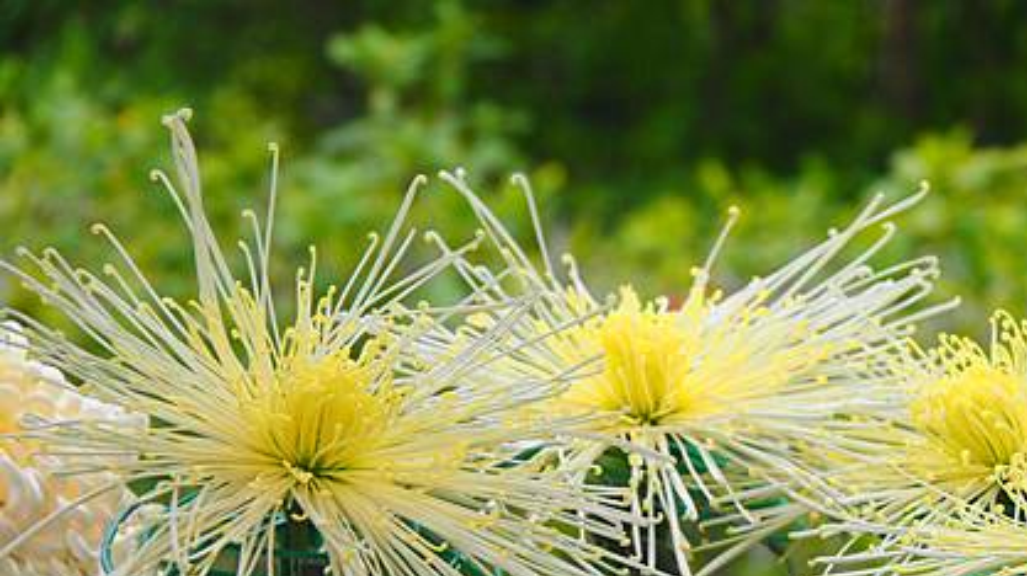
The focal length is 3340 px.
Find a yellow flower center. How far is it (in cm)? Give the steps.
Position in the image: (323, 414)
Edges: (247, 439), (395, 387)
Apparent size = √((395 - 247)² + (439 - 387)²) = 157 px
Actual size ≈ 6.2 cm
Distance from the camera = focal length × actual size / apparent size = 3340 × 6.2 / 157 = 131.9 cm
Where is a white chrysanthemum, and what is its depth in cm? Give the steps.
Position in the image: (710, 372)
Edges: (493, 372), (902, 353)
Apparent size = √((902 - 493)² + (372 - 353)²) = 409 px
Actual size ≈ 17.6 cm
Distance from the camera = focal length × actual size / apparent size = 3340 × 17.6 / 409 = 143.7 cm
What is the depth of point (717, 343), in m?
1.448
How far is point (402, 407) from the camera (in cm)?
132.4
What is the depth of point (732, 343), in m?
1.444
